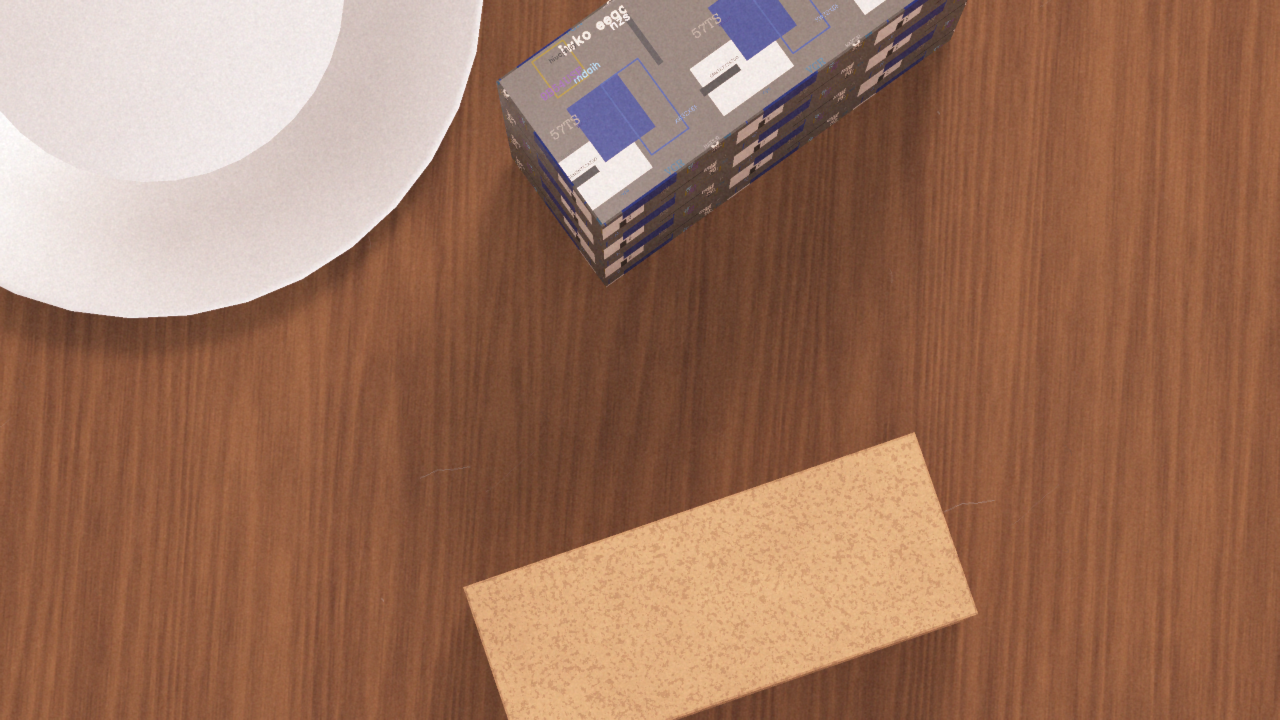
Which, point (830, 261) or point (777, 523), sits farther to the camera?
point (830, 261)

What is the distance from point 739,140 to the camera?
1608mm

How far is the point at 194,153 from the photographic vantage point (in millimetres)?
1770

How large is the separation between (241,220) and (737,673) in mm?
281

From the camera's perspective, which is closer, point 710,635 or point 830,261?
point 710,635

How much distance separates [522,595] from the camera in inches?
65.39

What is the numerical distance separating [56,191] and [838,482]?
0.34 metres

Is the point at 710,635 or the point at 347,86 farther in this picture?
the point at 347,86

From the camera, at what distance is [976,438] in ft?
5.79

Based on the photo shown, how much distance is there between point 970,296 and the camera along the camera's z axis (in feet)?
5.80

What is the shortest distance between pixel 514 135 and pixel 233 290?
0.15 meters

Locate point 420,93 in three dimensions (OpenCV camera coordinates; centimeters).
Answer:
(-8.7, -10.6, 175.8)

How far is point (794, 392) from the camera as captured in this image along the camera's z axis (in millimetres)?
1765

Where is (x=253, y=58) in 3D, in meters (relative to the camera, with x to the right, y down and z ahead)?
(-0.155, -0.121, 1.774)

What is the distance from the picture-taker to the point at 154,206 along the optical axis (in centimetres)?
176.5

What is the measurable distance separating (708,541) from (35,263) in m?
0.30

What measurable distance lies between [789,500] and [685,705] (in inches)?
3.41

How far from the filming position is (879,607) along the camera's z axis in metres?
1.66

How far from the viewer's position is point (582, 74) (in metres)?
1.58

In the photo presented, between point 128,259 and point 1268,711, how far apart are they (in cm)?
48.8

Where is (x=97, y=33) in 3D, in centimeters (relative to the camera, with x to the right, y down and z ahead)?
(-21.8, -13.1, 177.5)
